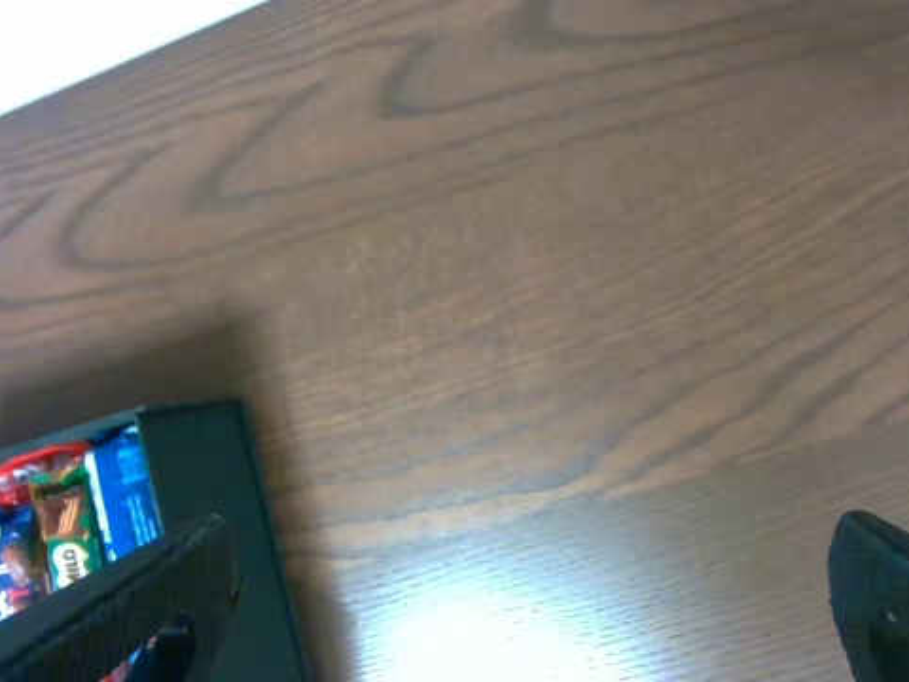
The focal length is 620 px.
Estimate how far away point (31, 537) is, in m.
0.348
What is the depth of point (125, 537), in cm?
30.6
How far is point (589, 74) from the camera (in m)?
0.345
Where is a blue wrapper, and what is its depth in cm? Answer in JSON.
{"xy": [122, 489], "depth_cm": 31.0}
